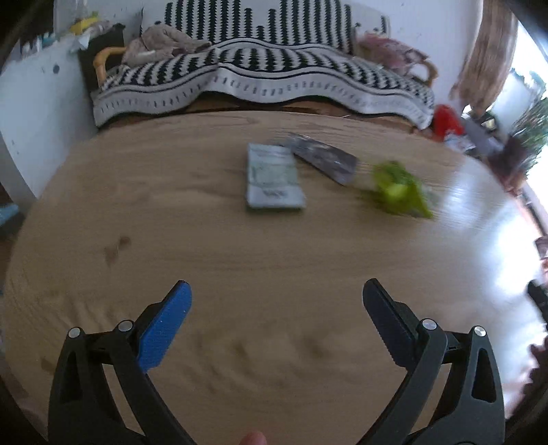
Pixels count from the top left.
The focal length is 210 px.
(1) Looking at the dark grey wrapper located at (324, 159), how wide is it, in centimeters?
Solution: about 3.5 centimeters
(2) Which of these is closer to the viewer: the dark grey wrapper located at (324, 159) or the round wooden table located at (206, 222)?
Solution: the round wooden table
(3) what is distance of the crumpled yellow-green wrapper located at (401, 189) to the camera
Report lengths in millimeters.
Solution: about 190 millimeters
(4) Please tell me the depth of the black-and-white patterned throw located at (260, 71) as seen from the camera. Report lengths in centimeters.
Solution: about 63.6 centimeters
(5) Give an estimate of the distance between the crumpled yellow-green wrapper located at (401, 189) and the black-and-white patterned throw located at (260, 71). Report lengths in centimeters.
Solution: about 71.0 centimeters
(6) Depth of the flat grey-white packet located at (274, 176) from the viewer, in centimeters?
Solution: about 23.0 centimeters
